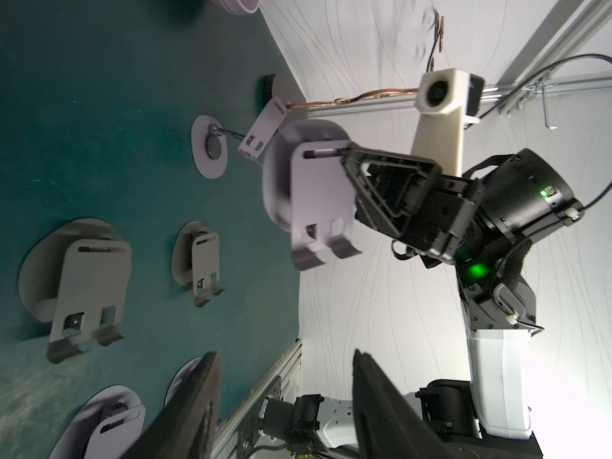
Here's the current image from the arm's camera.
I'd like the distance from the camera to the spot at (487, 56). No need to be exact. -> Maybe 62 cm.
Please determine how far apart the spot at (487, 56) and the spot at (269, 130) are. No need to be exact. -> About 60 cm.
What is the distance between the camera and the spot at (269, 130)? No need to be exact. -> The camera is 35 cm from the spot at (269, 130).
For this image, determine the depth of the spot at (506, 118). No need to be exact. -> It's roughly 74 cm from the lens.
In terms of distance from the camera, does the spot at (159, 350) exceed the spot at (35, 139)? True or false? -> True
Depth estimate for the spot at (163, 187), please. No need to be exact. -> Looks like 28 cm.
